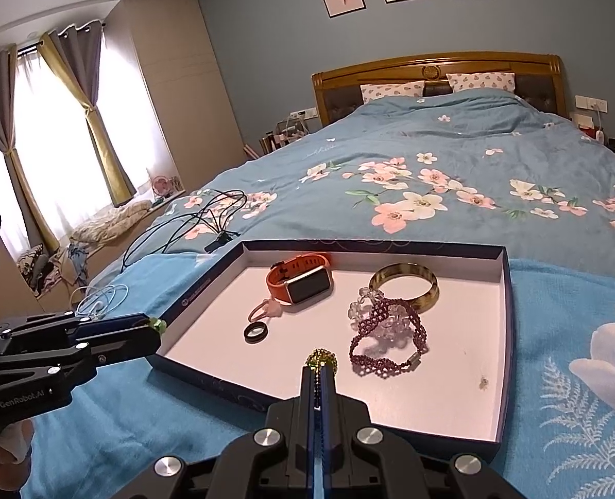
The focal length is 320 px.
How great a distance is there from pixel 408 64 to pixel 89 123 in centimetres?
240.8

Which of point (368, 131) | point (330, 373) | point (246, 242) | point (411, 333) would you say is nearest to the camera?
point (330, 373)

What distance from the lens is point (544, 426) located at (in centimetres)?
12.6

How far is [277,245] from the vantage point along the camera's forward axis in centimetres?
37.0

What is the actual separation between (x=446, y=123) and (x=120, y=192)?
93.61 inches

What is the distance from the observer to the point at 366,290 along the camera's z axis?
0.888ft

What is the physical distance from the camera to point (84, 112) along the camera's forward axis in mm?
1945

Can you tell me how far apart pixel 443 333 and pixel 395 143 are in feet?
2.903

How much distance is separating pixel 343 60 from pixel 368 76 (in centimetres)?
27.5

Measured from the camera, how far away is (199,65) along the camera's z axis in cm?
243.2

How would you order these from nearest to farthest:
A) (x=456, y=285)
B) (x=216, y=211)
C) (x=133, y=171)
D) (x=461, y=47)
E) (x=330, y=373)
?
1. (x=330, y=373)
2. (x=456, y=285)
3. (x=216, y=211)
4. (x=461, y=47)
5. (x=133, y=171)

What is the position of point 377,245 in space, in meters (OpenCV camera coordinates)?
(0.069, -0.005, 0.307)

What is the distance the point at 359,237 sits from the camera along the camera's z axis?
52.0 cm

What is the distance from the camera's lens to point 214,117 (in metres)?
2.672

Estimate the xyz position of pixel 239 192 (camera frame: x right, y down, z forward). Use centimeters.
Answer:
(-24.9, -21.5, 114.8)

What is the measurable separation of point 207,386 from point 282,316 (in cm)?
9.8

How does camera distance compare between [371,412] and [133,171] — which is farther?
[133,171]

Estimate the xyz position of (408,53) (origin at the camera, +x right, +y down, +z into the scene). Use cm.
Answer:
(68.1, -141.6, 184.1)

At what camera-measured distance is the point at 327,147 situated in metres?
1.209

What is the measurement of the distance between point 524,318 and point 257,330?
23.1 cm

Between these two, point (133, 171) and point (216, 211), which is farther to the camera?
point (133, 171)

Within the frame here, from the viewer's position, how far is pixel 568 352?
0.525ft

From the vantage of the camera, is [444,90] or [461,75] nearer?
[461,75]
